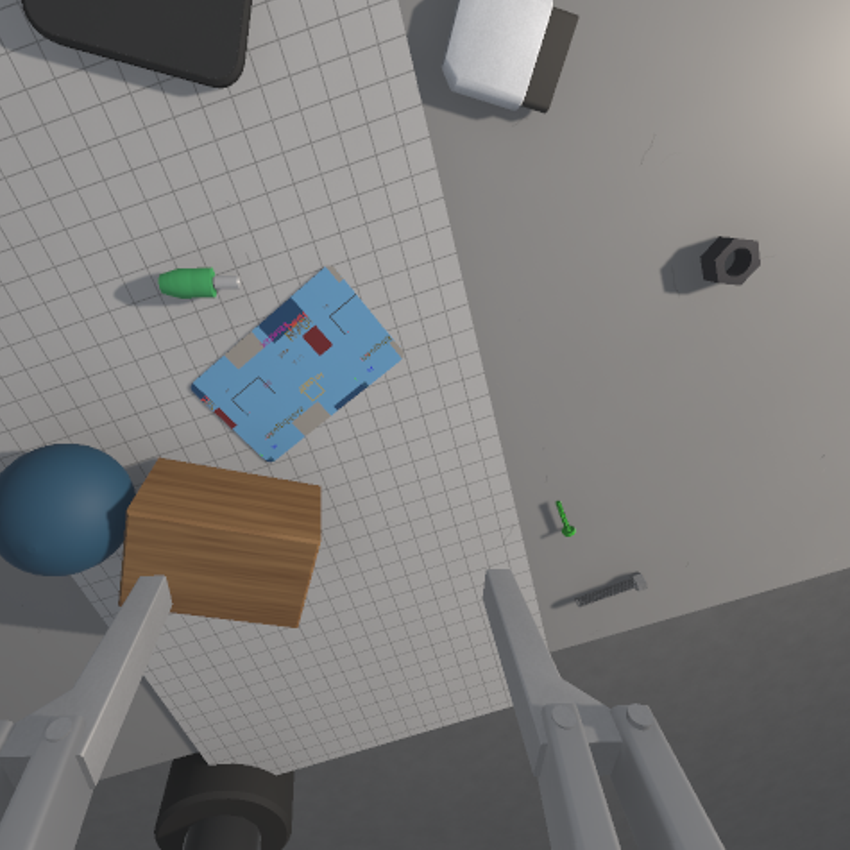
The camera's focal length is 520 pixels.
**whats the distance to the ball from the gripper fingers
Use inches. Digits only.**
4.8

**whats the distance to the nut from the gripper fingers
Use inches. Digits only.**
9.2

**whats the distance to the block from the gripper fingers
Use inches. Digits only.**
3.4

**whats the distance to the bolt at pixel (566, 528) from the gripper fingers
Use inches. Digits only.**
7.4

**whats the distance to the plug at pixel (195, 283) from the gripper fingers
Use inches. Digits only.**
5.3

**whats the distance to the bolt at pixel (614, 589) from the gripper fingers
Use inches. Digits only.**
9.1

